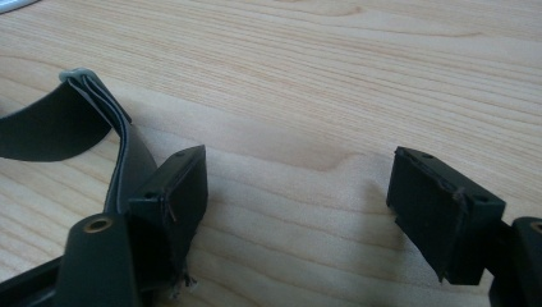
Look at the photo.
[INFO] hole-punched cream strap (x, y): Hole-punched cream strap not visible.
[INFO] pixel of the strap: <70, 120>
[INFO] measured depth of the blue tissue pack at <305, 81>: Can't see any blue tissue pack.
